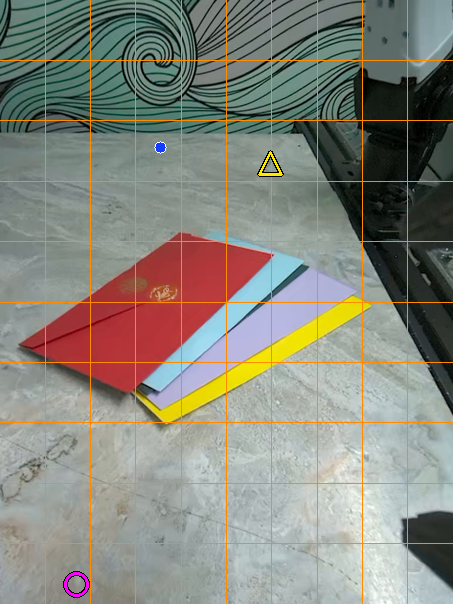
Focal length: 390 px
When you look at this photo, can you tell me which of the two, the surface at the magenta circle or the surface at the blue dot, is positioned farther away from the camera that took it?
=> surface at the blue dot
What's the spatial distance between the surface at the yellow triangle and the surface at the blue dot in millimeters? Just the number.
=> 168
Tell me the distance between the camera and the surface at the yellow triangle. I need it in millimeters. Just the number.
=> 655
